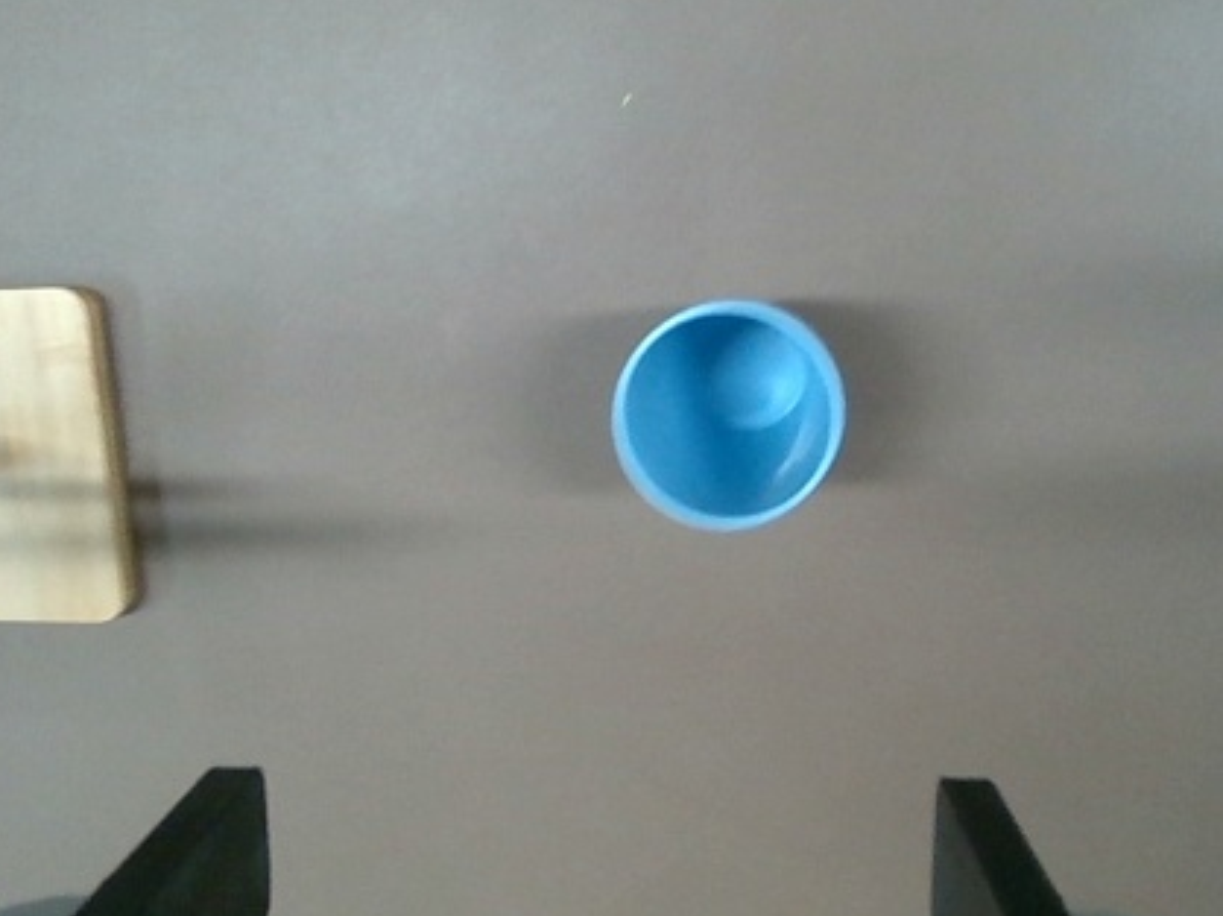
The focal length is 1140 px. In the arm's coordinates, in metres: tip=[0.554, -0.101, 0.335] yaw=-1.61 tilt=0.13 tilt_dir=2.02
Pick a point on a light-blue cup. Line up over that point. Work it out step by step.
Light-blue cup: at (732, 393)
Where the gripper would land: (731, 456)
Offset right in the image ~ -0.001 m
Offset up in the image ~ 0.021 m
Image right, in the arm's axes = (cos(yaw), sin(yaw)) = (cos(-1.61), sin(-1.61)) = (-0.039, -0.999)
Image up, in the arm's axes = (-sin(yaw), cos(yaw)) = (0.999, -0.039)
Move = offset right * image right + offset up * image up = -0.001 * (-0.039, -0.999) + 0.021 * (0.999, -0.039) = (0.021, 0.000) m
Target = tip + move = (0.554, -0.101) + (0.021, 0.000) = (0.575, -0.101) m
Length of the move = sqrt(0.021**2 + 0.000**2) = 0.021 m
Lined up to begin with (within 0.02 m)? 0.021 >= 0.02, so no
